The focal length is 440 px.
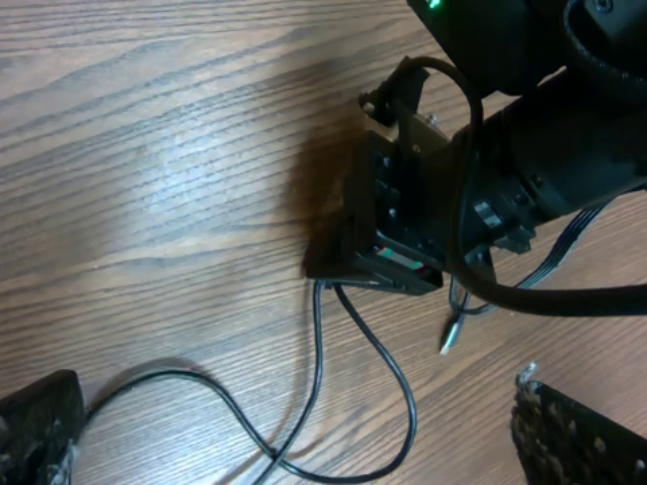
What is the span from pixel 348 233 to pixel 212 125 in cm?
12.3

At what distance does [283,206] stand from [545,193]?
6.64 inches

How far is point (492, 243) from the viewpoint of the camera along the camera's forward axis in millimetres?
215

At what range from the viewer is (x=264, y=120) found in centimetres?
29.4

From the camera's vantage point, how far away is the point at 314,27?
0.303 m

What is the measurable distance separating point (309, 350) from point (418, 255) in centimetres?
13.8

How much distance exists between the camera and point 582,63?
0.150 meters

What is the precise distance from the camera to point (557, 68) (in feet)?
0.565

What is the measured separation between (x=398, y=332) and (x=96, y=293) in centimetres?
22.2

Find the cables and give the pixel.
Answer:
(316,342)

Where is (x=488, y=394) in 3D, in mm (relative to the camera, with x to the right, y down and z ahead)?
(149, 137, 400)

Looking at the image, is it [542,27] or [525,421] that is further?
[542,27]

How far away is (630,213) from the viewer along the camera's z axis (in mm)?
463

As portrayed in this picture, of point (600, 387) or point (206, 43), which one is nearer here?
point (206, 43)

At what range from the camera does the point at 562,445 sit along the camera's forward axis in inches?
3.18

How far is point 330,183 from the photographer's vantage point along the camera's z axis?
318 millimetres

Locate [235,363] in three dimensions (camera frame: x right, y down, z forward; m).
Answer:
(-0.061, 0.083, 0.299)

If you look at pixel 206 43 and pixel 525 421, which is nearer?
pixel 525 421
